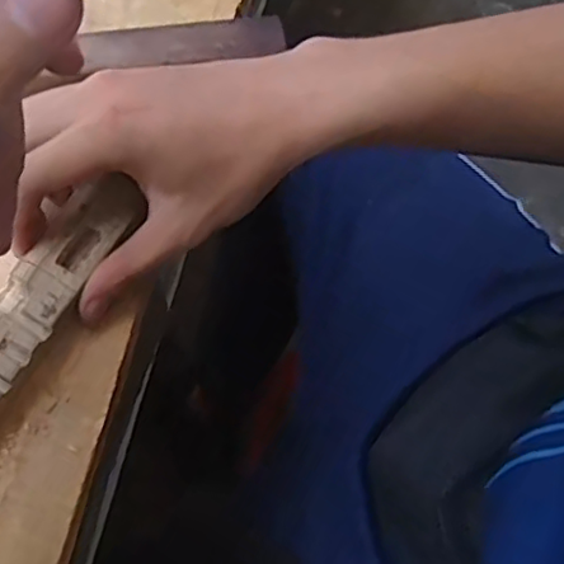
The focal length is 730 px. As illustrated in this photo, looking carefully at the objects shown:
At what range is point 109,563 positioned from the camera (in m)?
0.603

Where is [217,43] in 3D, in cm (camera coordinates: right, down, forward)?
(-3.4, -12.0, 37.2)

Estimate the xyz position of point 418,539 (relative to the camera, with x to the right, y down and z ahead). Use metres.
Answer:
(0.081, 0.161, 0.473)

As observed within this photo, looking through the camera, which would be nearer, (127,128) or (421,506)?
(127,128)

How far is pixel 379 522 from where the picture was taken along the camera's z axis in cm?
49.9

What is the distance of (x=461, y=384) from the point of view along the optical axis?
0.498 metres

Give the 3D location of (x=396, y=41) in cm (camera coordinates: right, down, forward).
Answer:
(4.8, -10.6, 33.7)

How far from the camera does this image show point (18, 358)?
30.8 centimetres

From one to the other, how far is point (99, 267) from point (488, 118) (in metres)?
0.188

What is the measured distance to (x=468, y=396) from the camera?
1.588ft

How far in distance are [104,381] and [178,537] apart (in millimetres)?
332

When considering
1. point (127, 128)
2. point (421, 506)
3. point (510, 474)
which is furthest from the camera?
point (421, 506)

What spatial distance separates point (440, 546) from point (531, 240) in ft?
0.843

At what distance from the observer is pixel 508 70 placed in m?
0.336

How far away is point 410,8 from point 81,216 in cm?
118.1

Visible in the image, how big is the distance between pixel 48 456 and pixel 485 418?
0.270 m

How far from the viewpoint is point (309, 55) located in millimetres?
333

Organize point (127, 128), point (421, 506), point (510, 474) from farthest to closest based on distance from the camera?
point (421, 506)
point (510, 474)
point (127, 128)

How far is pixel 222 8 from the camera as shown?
416 millimetres

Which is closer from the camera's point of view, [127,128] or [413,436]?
[127,128]

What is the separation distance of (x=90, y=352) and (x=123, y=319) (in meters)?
0.022

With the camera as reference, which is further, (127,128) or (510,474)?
(510,474)

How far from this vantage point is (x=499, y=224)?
608 mm
